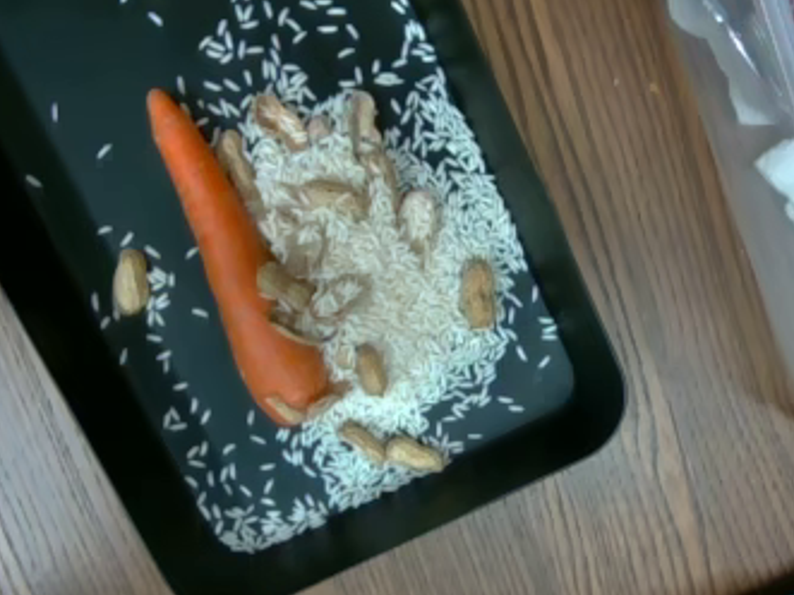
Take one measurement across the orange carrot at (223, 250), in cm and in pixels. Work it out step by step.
Actual size ~ 13.4 cm
Opposite edges: (147, 98), (303, 409)
Size in the image = sqrt((303 - 147)**2 + (409 - 98)**2) = 348 px
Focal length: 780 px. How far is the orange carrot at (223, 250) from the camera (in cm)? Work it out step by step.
Depth = focal length * actual size / size in the image = 780 * 13.4 / 348 = 30.0 cm
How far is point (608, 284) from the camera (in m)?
0.323
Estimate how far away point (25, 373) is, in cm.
31.9
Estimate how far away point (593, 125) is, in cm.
31.3
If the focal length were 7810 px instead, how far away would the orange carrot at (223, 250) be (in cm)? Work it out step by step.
Depth = focal length * actual size / size in the image = 7810 * 13.4 / 348 = 300.7 cm
